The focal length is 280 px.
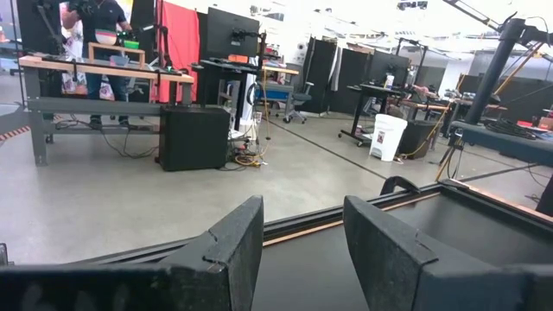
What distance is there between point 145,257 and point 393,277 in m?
0.33

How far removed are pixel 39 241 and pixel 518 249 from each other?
79.94 inches

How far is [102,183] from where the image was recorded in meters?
2.21

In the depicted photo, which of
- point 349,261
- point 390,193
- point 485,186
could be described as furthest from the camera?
point 485,186

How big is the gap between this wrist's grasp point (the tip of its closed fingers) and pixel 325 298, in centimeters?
26.1

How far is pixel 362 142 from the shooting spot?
4.58 metres

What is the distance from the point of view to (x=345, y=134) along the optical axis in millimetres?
5014

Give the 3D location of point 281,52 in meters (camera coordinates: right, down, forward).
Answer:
(0.043, -2.058, 5.407)

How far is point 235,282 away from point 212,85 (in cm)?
357.2

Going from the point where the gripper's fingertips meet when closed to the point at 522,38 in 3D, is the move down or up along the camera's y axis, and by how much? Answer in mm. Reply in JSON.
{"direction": "up", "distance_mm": 464}

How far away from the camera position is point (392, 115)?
15.077 ft

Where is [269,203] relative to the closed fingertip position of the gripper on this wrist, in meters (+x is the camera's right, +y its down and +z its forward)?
(-0.091, 0.350, 2.201)

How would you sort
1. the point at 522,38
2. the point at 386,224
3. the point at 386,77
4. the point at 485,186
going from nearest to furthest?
the point at 386,224 < the point at 522,38 < the point at 485,186 < the point at 386,77

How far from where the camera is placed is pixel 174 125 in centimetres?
241.0

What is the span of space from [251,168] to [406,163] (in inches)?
89.66

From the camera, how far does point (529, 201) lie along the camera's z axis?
3.00 metres

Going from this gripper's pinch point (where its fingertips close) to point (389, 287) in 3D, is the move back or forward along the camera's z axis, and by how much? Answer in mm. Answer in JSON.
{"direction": "back", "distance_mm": 38}

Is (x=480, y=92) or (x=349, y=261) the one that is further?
(x=480, y=92)

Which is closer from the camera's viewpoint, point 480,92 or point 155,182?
point 480,92

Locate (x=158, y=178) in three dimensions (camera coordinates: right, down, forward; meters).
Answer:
(-1.053, 0.173, 2.442)

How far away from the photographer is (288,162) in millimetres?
3286

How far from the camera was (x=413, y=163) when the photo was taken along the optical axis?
155.12 inches

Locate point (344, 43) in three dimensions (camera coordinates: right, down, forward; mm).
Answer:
(1328, -2341, 5676)

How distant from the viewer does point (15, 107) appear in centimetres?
288.0

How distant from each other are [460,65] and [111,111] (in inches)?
229.70

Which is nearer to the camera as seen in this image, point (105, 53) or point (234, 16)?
point (105, 53)

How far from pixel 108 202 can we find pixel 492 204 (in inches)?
84.97
